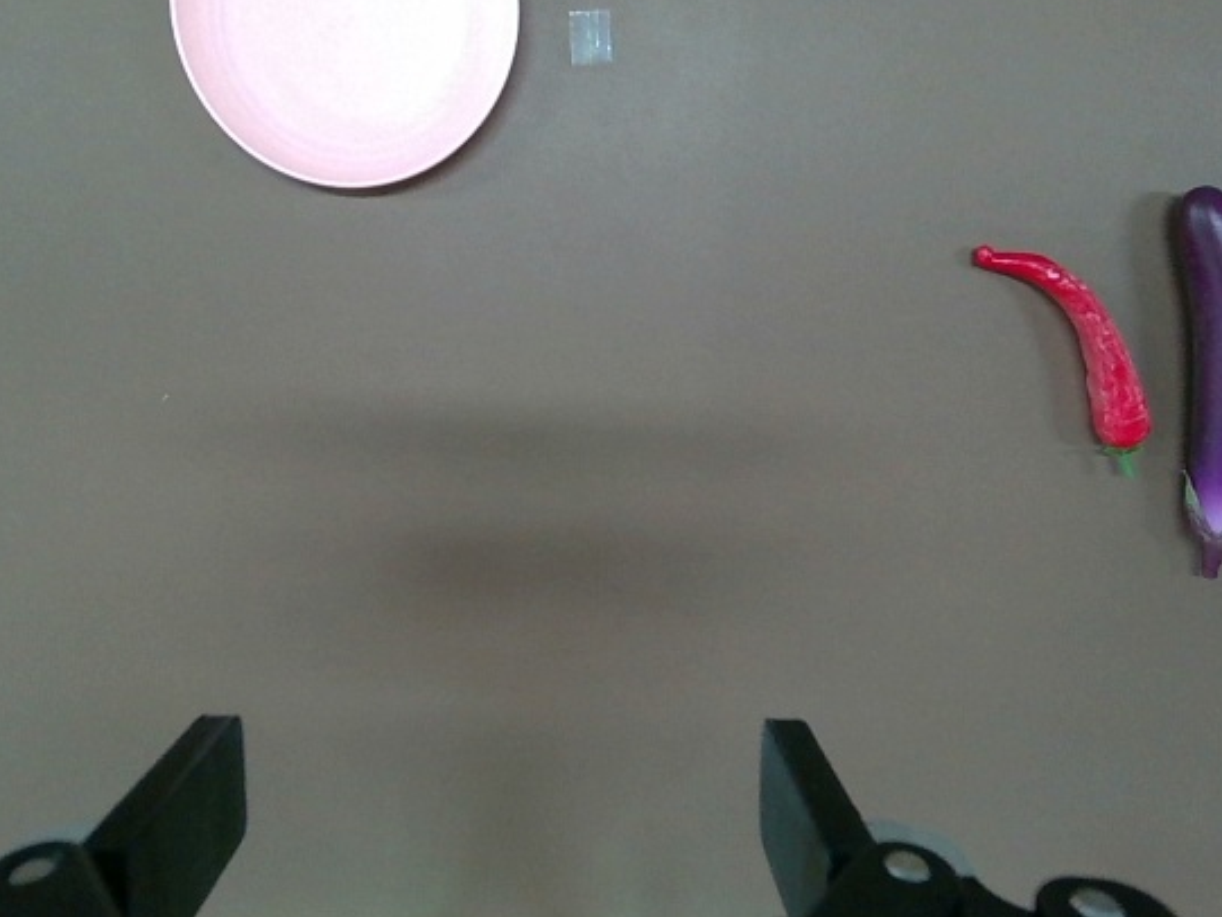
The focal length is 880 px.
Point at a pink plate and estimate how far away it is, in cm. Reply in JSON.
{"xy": [344, 14], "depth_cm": 51.1}
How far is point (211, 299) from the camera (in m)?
0.551
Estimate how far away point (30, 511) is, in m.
0.581
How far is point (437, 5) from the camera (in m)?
0.508
